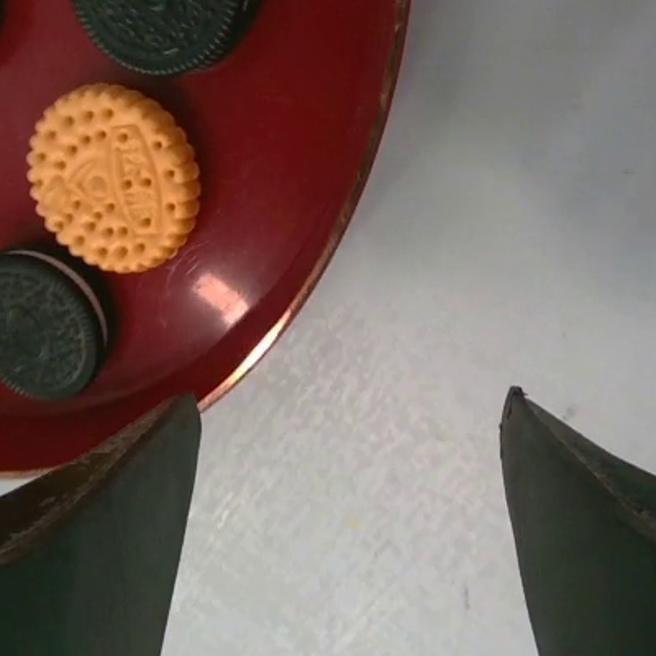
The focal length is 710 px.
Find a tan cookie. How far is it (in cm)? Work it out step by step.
Pixel: (113, 179)
Endpoints: (52, 106), (176, 250)
Size in pixels = sqrt((176 - 52)^2 + (250 - 106)^2) = 190 px
Real size: about 4.7 cm
Depth = focal length * real size / size in pixels = 710 * 4.7 / 190 = 17.6 cm
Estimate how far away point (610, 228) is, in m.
0.167
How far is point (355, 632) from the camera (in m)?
0.233
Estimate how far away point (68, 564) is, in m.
0.080
